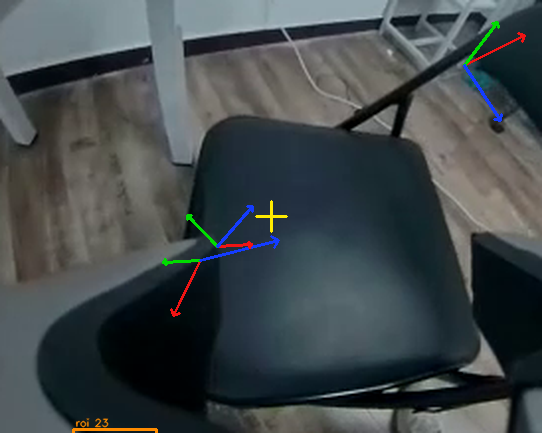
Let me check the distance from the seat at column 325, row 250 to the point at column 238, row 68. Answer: 91.0 cm
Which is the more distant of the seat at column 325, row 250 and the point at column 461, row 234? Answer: the point at column 461, row 234
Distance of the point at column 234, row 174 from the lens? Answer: 42.8 cm
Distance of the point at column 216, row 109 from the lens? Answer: 97.2 cm
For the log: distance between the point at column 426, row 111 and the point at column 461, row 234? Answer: 56.0 cm
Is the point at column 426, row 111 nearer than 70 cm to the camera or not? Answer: no
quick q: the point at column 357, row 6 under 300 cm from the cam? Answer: yes
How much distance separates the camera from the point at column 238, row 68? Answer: 105.9 cm
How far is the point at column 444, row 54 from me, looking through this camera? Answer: 104.7 cm
